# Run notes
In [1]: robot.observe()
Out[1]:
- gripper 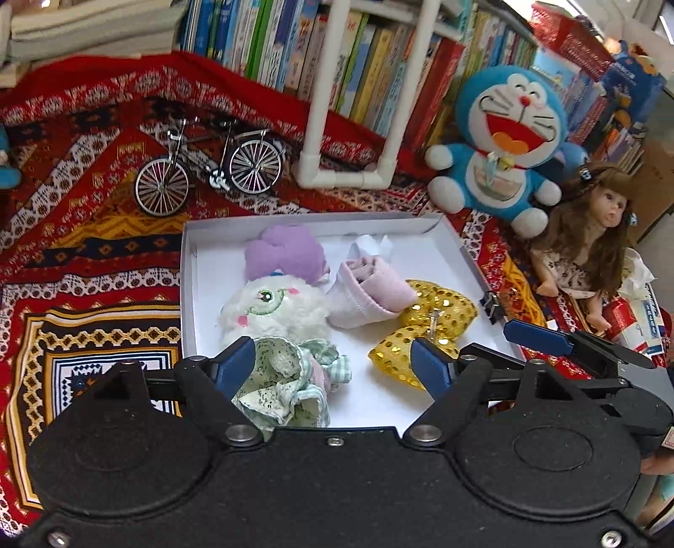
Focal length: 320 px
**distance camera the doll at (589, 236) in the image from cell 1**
370 mm

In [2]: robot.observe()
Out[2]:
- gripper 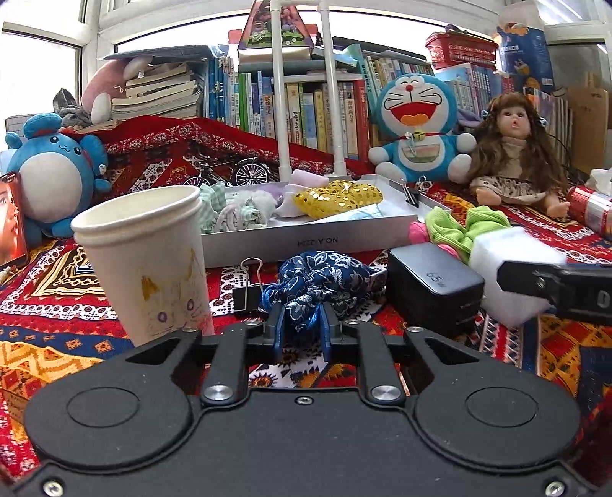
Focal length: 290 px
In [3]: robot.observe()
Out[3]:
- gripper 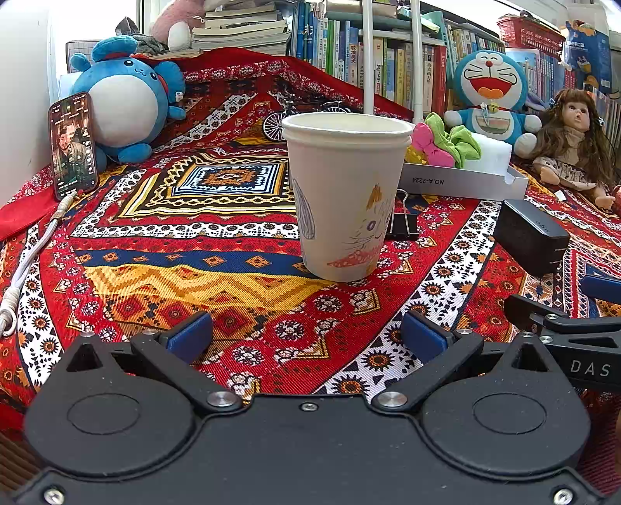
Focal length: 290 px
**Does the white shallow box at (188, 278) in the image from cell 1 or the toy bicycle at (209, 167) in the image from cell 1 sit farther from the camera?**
the toy bicycle

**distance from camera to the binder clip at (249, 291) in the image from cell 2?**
202 mm

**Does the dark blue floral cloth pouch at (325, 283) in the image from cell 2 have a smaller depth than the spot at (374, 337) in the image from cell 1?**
yep

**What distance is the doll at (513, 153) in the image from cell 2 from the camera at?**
391 mm

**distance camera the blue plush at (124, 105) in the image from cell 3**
361 mm

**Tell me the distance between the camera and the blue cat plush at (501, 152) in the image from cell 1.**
372 mm

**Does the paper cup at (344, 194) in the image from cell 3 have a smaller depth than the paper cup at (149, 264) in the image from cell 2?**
nope

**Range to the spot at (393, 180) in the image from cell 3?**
149 mm

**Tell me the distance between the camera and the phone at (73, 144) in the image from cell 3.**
303 mm

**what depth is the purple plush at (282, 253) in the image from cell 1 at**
276 mm

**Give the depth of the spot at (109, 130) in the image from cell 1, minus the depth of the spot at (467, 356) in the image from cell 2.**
164 mm

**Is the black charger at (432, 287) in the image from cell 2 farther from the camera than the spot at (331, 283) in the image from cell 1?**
nope

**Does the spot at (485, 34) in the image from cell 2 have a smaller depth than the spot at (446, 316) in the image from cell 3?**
nope

